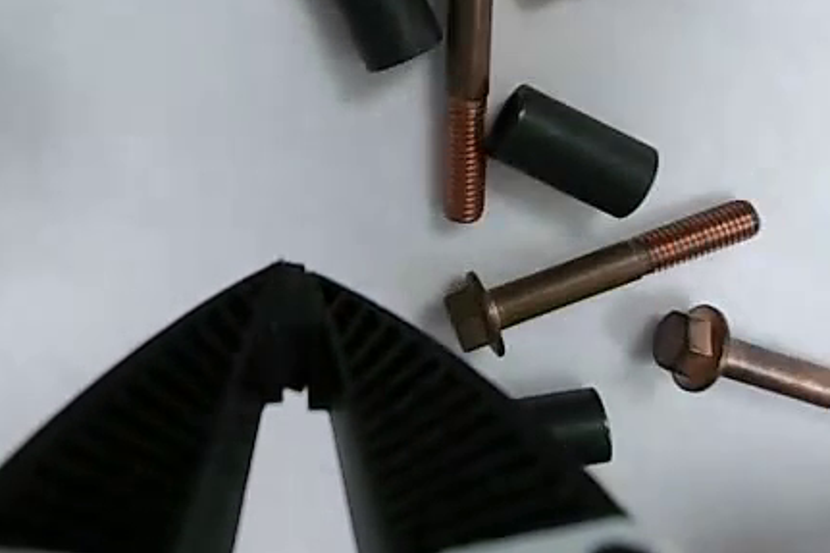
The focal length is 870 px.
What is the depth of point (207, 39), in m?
0.20
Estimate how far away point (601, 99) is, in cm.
20.2
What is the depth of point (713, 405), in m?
0.22
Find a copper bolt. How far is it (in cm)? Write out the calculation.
Location: (480, 313)
Edge pixels: (454, 328), (720, 204)
Size in pixels = sqrt((720 - 454)**2 + (328 - 204)**2) = 293 px
True size ~ 6.9 cm
Distance from the camera = focal length * true size / size in pixels = 870 * 6.9 / 293 = 20.5 cm
